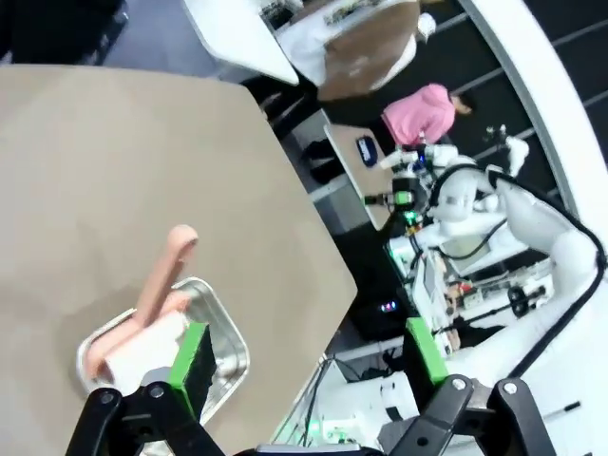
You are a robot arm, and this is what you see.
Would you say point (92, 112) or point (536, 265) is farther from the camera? point (536, 265)
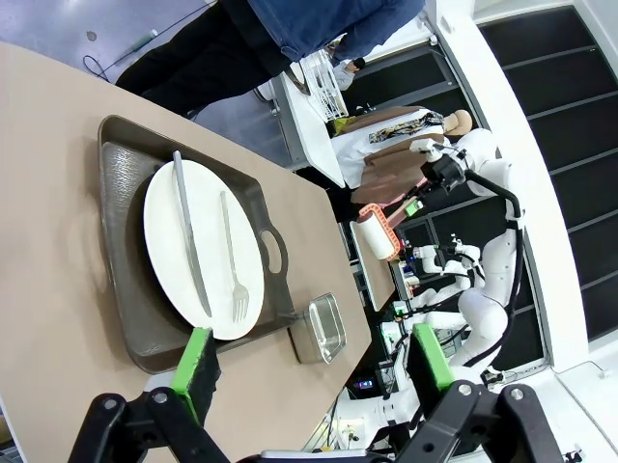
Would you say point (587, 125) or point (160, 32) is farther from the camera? point (587, 125)
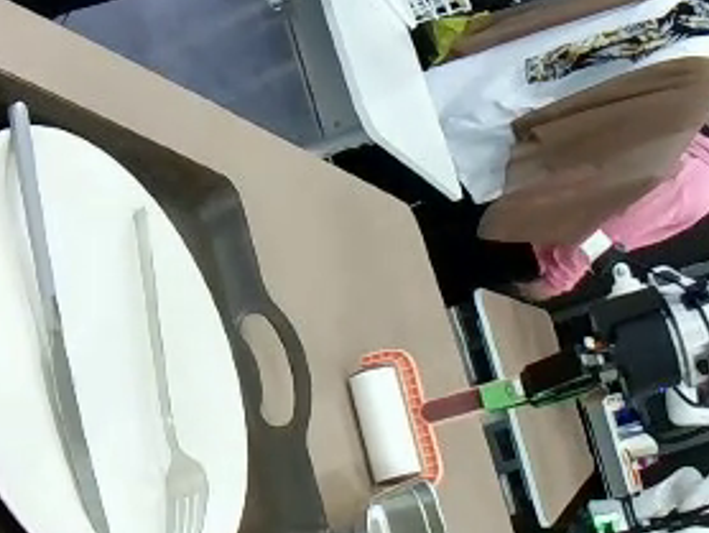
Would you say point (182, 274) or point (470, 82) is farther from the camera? point (470, 82)
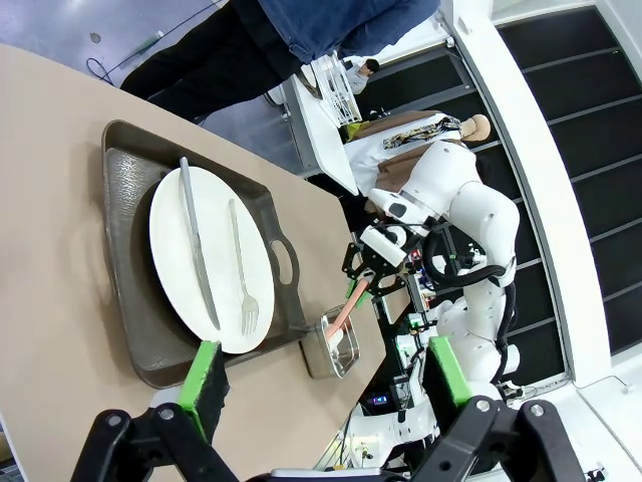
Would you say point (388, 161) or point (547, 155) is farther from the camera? point (547, 155)
